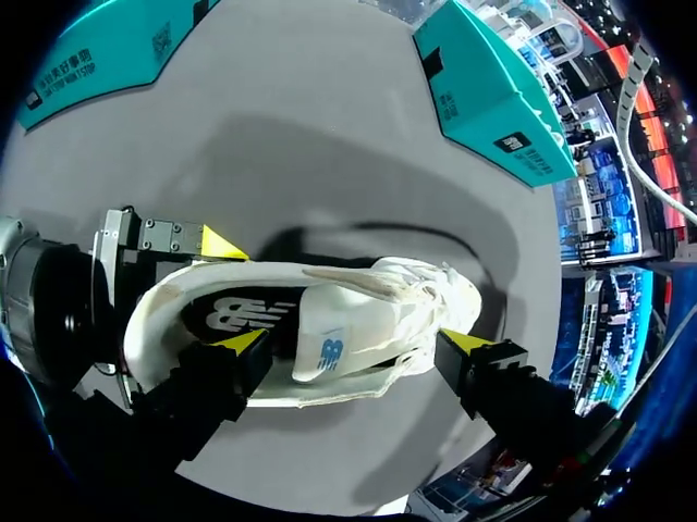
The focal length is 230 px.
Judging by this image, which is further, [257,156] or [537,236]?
[537,236]

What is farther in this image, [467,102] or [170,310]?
[467,102]

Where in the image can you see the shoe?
(419,311)

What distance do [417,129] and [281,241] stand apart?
9.12 inches

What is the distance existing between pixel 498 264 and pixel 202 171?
417mm

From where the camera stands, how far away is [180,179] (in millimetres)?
154

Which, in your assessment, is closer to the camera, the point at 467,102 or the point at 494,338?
the point at 467,102

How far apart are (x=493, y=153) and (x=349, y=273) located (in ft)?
1.227

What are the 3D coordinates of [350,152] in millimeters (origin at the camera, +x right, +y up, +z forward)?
(-4, 103, 228)

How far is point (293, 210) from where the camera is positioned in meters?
0.198

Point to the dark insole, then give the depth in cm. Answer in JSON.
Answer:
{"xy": [234, 314], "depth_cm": 13.3}

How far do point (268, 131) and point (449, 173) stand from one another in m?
0.238

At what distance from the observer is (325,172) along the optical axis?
0.214m

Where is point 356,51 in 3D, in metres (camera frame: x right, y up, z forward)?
(0.005, 0.297, 0.250)

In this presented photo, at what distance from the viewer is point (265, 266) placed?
0.336 feet

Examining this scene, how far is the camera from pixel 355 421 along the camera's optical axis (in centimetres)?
20.0

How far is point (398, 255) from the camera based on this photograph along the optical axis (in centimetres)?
24.0

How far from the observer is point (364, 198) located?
0.229m

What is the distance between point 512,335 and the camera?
0.343 metres
